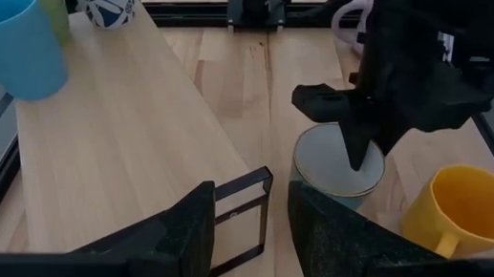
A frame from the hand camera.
[request] Which way along the image's horizontal axis does the blue mug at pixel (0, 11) need to go to meet the handle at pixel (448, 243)? Reply with left or right.
[reply] Right.
[request] In the frame, which way do you look from the blue mug to find the handle: down or up?
[reply] Down.
[request] After a forward step of 6.9 centimetres, would the gripper's fingertips sit beyond the handle?
[reply] No.
